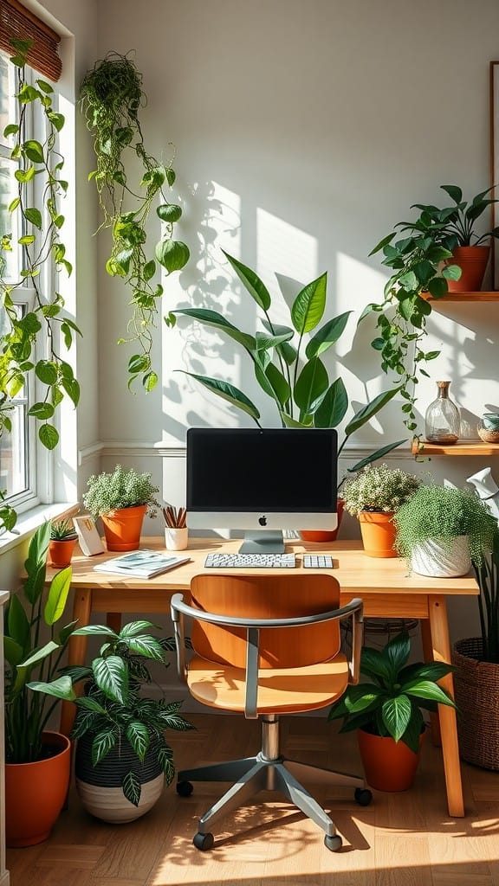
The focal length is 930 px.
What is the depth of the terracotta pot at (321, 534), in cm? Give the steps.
Edges: (300, 539), (344, 503)
Actual size: about 21.2 cm
Apparent size = sqrt((344 - 300)^2 + (539 - 503)^2) = 57 px
Distance = focal length * actual size / apparent size = 930 * 21.2 / 57 = 345.9 cm
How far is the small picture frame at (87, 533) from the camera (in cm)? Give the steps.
Edges: (79, 515), (95, 556)
Actual size: about 15.2 cm
Apparent size = sqrt((95 - 79)^2 + (556 - 515)^2) = 44 px
Distance = focal length * actual size / apparent size = 930 * 15.2 / 44 = 321.3 cm
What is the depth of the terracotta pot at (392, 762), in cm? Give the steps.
Edges: (389, 737), (389, 792)
Actual size: about 18.0 cm
Apparent size = 792 - 737 = 55 px
Distance = focal length * actual size / apparent size = 930 * 18.0 / 55 = 304.4 cm
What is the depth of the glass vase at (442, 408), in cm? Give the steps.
Edges: (442, 381), (442, 444)
Actual size: about 23.4 cm
Apparent size = 444 - 381 = 63 px
Distance = focal length * actual size / apparent size = 930 * 23.4 / 63 = 345.4 cm
